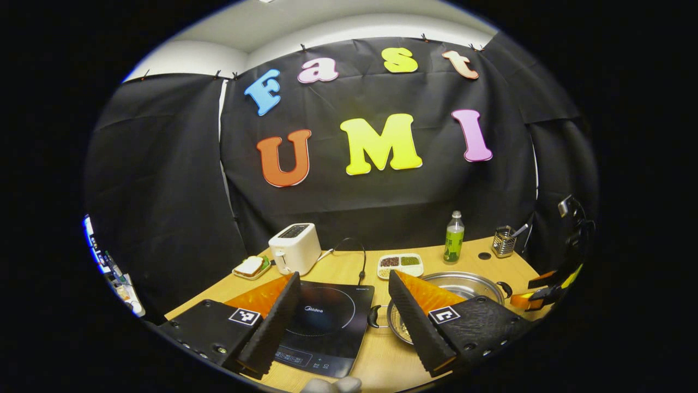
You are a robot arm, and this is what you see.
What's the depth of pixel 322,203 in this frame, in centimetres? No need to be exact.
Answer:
around 78 centimetres
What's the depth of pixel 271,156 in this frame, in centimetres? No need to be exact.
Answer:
around 79 centimetres
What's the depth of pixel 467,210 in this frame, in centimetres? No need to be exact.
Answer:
around 65 centimetres
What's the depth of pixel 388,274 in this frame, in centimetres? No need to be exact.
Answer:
around 48 centimetres
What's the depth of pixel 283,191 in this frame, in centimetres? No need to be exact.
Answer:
around 81 centimetres
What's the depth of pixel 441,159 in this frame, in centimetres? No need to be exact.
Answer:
around 65 centimetres
